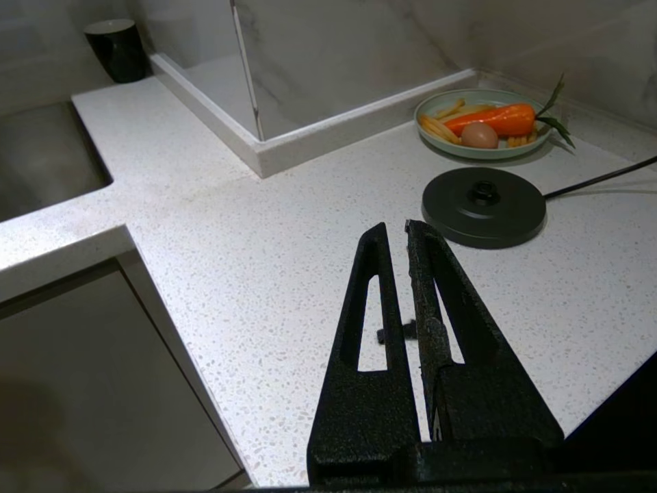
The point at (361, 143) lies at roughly 0.648 meters from the camera.
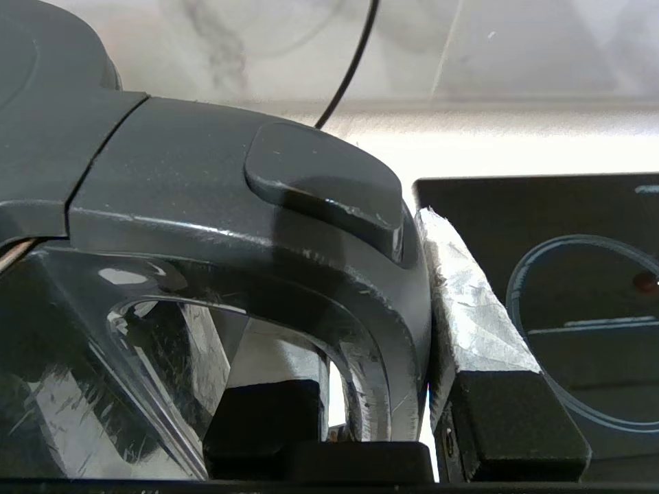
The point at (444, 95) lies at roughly 0.478 meters from the camera.
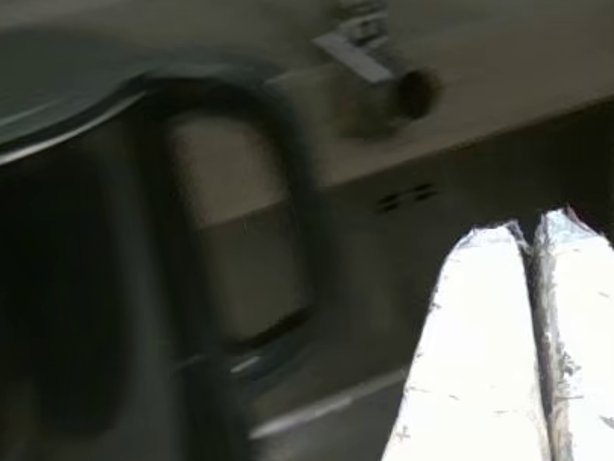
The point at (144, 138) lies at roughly 0.369 meters from the camera.
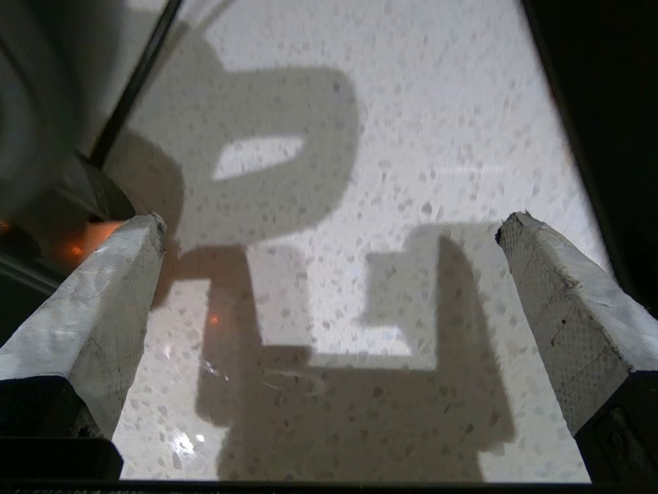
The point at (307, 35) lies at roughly 0.212 meters from the camera.
